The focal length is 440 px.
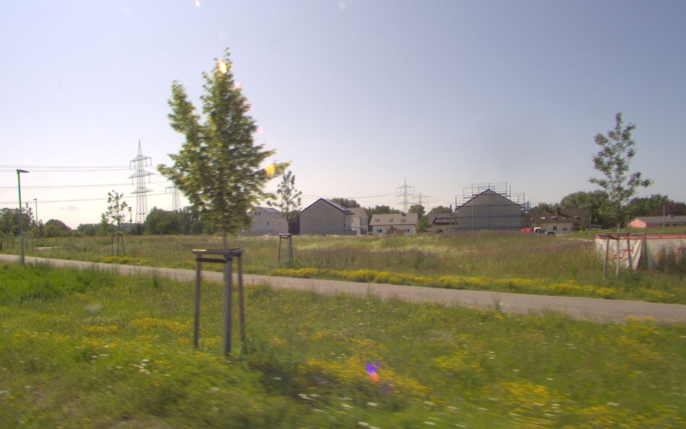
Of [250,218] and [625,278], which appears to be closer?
[250,218]

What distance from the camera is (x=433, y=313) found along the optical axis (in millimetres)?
10704

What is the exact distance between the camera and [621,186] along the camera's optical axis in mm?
16020

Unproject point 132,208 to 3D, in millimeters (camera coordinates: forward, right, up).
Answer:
(31151, -15330, 468)

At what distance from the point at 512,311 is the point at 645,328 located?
2442mm

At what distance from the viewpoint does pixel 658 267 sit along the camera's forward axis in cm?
1802

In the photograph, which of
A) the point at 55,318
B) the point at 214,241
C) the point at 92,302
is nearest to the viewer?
the point at 55,318

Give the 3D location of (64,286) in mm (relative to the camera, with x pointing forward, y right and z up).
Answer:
(14672, -9762, -2407)

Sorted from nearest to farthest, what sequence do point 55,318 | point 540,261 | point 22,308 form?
point 55,318
point 22,308
point 540,261

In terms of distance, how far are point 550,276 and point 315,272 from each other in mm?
9617

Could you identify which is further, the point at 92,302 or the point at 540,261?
the point at 540,261

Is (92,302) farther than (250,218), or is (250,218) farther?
(92,302)

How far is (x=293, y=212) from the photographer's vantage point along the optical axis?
22649mm

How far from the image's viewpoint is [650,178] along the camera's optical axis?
48.8 feet

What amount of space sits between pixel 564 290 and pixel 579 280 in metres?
1.65

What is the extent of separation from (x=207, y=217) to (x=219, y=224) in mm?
206

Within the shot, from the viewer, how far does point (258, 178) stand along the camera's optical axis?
6.27 metres

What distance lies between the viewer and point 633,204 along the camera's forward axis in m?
15.8

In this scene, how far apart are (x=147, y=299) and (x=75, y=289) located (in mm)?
4255

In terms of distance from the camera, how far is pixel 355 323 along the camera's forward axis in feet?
31.9

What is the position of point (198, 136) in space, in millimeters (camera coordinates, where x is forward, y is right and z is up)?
(5969, -1991, 1028)

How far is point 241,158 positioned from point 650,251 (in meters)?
18.2

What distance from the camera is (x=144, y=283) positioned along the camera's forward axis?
51.7 ft
